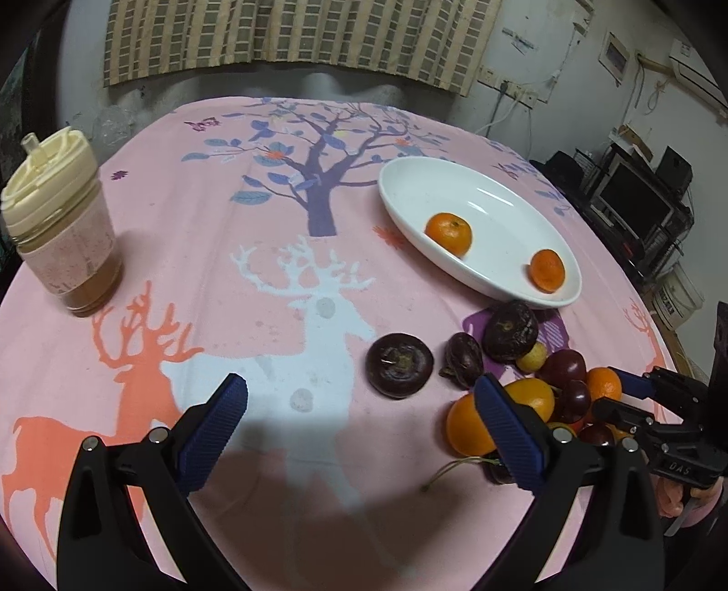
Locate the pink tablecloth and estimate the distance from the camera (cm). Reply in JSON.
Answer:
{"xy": [228, 227], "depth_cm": 21.4}

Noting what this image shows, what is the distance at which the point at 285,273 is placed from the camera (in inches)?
7.75

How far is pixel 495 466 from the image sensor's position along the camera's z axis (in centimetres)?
12.4

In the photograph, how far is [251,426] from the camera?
0.416 ft

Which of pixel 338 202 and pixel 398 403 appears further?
pixel 338 202

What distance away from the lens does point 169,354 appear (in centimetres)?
13.6

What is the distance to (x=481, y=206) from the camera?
1.087 feet

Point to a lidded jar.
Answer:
(59, 227)

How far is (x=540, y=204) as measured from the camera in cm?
42.4

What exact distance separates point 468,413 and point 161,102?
4.217 ft

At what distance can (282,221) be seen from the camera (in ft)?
0.770

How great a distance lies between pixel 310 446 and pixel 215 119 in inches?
20.30

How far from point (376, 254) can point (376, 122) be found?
1.295 feet

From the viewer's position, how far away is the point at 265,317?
17.1 centimetres

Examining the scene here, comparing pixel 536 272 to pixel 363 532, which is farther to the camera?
pixel 536 272

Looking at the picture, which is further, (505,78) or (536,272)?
(505,78)

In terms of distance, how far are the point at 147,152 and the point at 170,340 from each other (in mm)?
324

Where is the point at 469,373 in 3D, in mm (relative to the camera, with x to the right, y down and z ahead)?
(65, 44, 153)

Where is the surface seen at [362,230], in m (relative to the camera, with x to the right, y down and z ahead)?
(0.002, -0.062, 0.245)
